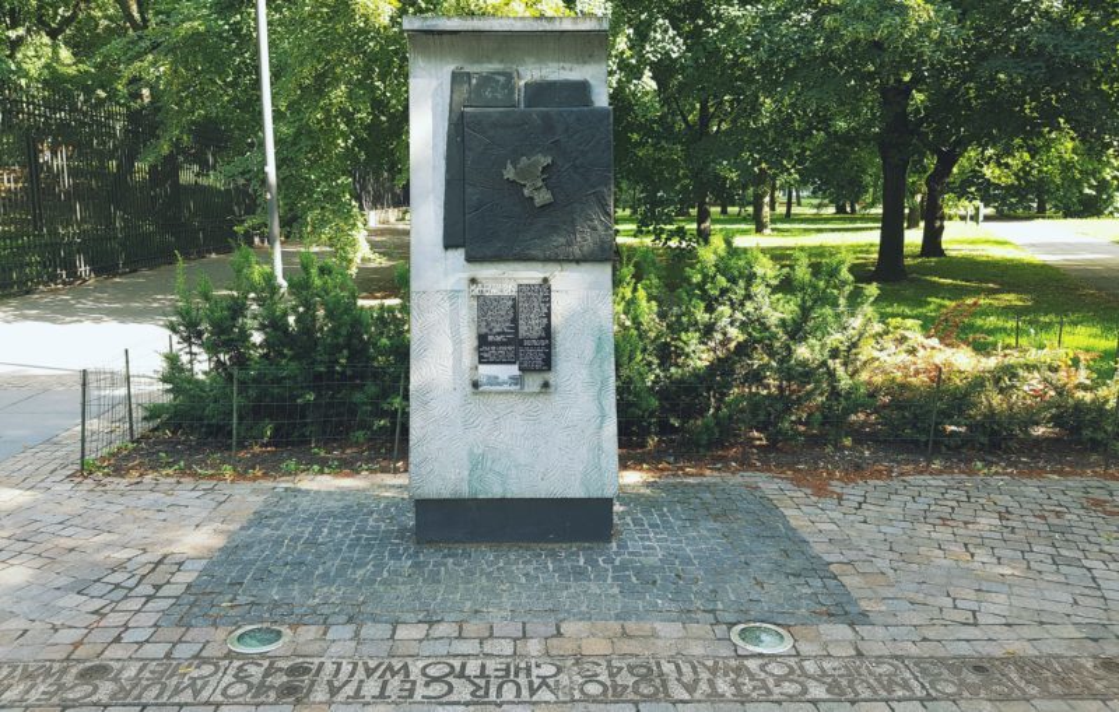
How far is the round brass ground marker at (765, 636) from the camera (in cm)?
565.6
